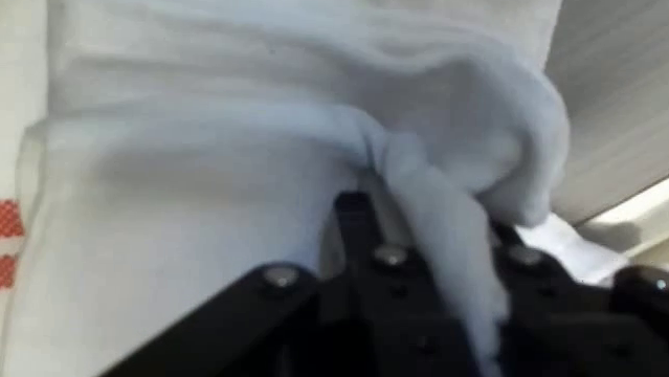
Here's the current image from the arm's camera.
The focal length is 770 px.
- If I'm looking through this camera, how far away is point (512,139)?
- Its depth is about 15.8 cm.
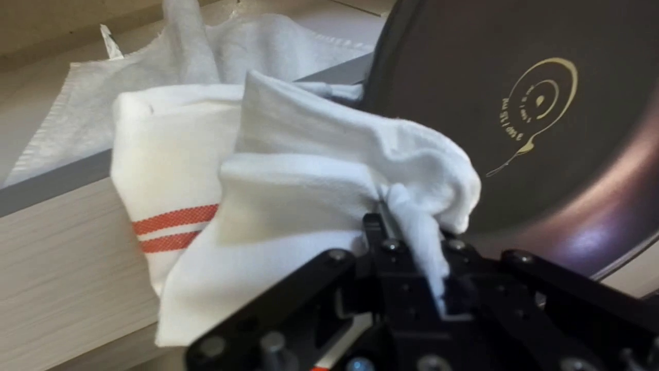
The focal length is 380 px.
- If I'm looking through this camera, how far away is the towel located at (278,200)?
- Its depth is about 16.7 cm.
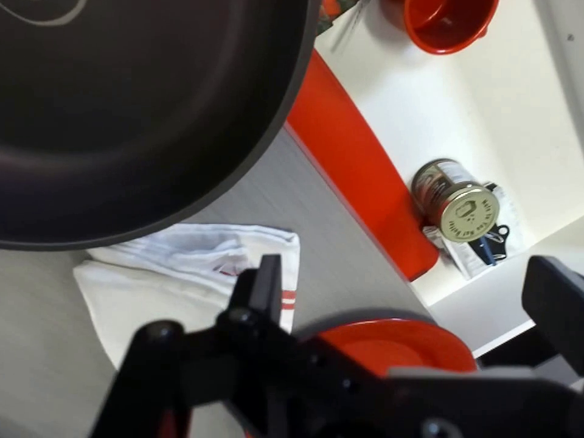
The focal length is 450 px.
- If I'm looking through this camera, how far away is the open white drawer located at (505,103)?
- Its depth is about 52.8 cm.
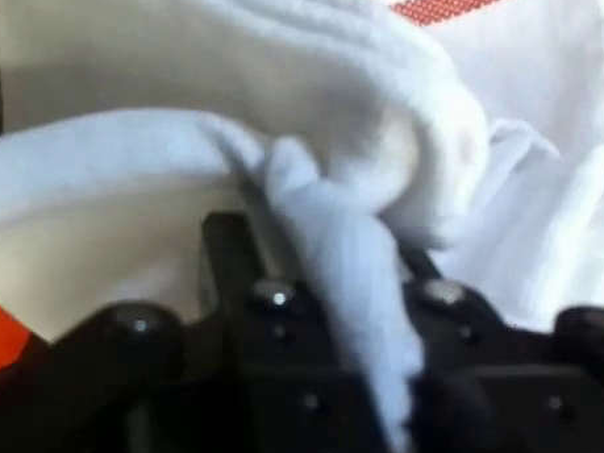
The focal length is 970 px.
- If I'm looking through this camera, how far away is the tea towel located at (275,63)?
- Its depth is about 16.5 cm.
